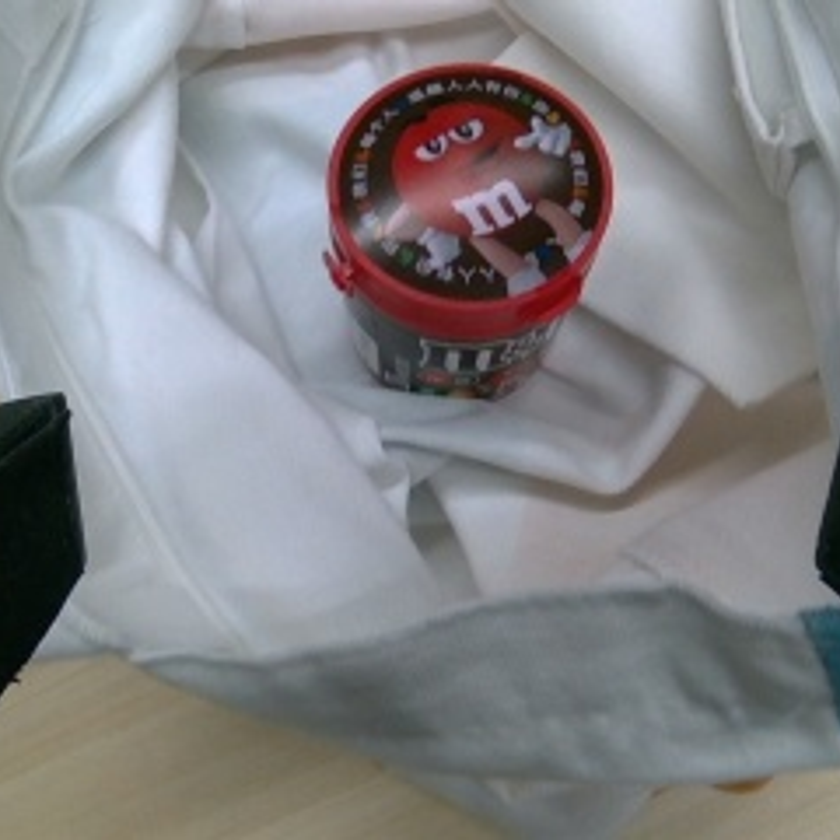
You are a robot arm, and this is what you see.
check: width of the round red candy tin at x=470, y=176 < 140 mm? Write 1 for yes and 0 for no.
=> 1
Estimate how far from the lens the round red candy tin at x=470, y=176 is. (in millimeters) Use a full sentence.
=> Relative to the camera, the round red candy tin at x=470, y=176 sits at a depth of 167 mm.
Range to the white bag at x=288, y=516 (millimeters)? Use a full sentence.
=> The distance from the camera to the white bag at x=288, y=516 is 166 mm.
